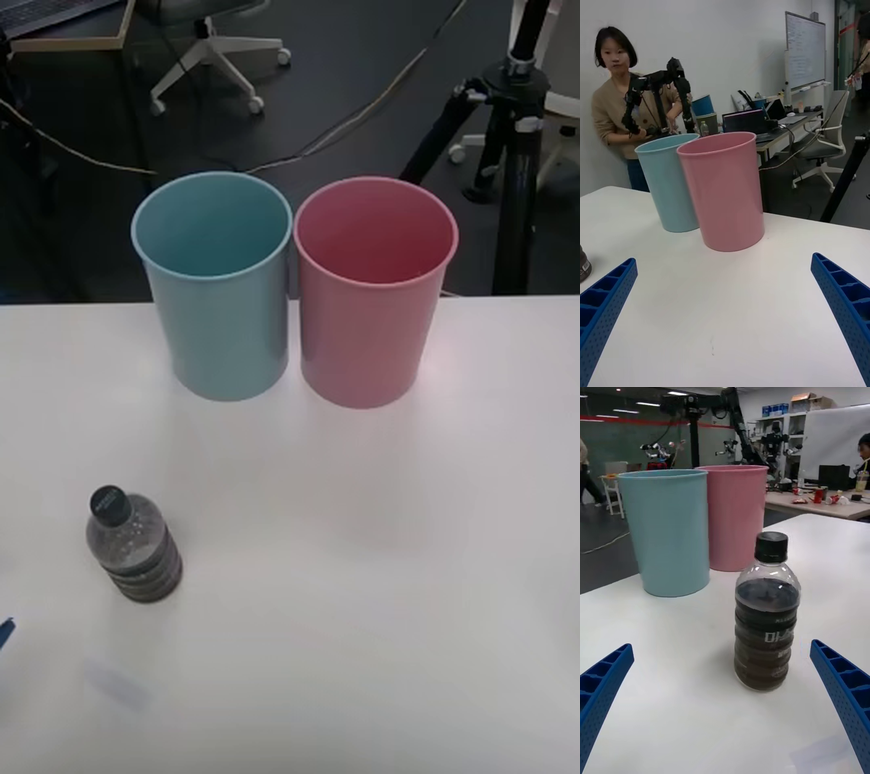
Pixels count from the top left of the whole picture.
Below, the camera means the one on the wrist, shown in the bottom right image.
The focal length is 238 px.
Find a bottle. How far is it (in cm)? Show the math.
Location: (766, 613)
Edges: (735, 611), (796, 611)
Span in pixels = 796 - 735 = 61 px
Real span ~ 6.3 cm
Distance from the camera = focal length * real span / span in pixels = 238 * 6.3 / 61 = 24.6 cm
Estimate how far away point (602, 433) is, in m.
6.004
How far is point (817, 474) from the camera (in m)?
5.931
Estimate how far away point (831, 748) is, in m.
0.223
